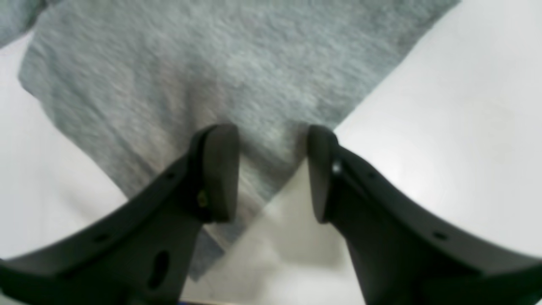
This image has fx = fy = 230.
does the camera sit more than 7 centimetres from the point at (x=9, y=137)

Yep.

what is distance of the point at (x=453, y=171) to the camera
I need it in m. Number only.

0.118

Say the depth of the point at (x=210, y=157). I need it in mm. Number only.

82

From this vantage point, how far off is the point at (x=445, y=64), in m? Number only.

0.115

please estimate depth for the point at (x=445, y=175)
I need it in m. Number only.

0.119

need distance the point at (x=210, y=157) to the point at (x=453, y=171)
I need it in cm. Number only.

12.1

